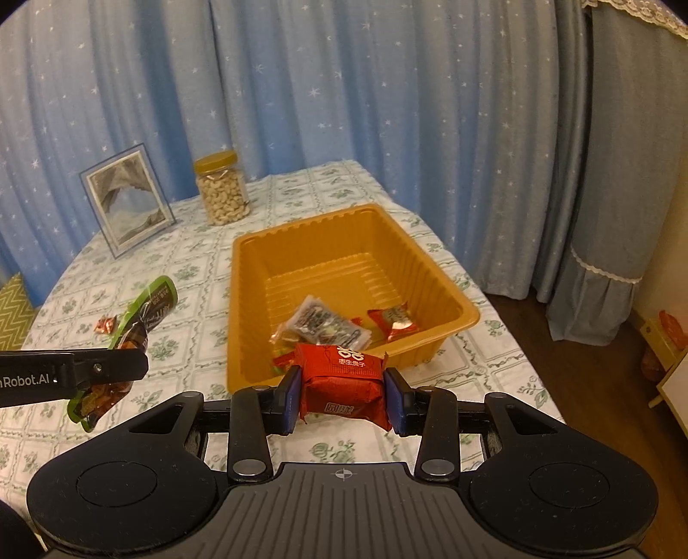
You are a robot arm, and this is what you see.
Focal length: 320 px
depth at the red snack pack near (342,379): 12 cm
depth at the surface at (443,146): 87 cm
depth at the surface at (160,262): 53 cm
depth at the surface at (152,427): 7 cm
depth at the surface at (357,72): 76 cm
depth at the surface at (314,148): 85 cm
camera proximity the surface at (123,161) vs the surface at (527,170): the surface at (123,161)
true distance the surface at (527,170) to the red snack pack near (342,379): 124 cm
